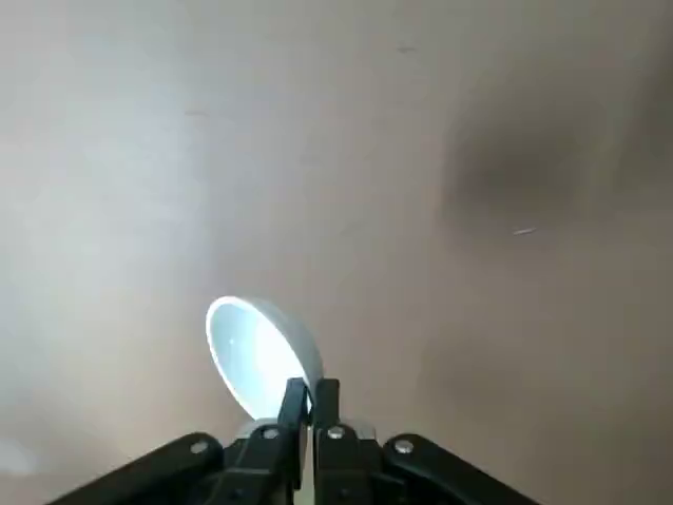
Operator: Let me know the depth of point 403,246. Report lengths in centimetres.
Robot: 28.6 centimetres
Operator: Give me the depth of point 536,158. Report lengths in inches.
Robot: 9.4 inches
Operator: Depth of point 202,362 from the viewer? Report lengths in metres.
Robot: 0.393 metres
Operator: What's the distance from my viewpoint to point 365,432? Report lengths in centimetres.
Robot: 10.9 centimetres
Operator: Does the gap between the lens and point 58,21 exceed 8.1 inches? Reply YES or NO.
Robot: YES
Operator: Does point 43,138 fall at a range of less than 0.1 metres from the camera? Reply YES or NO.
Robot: NO
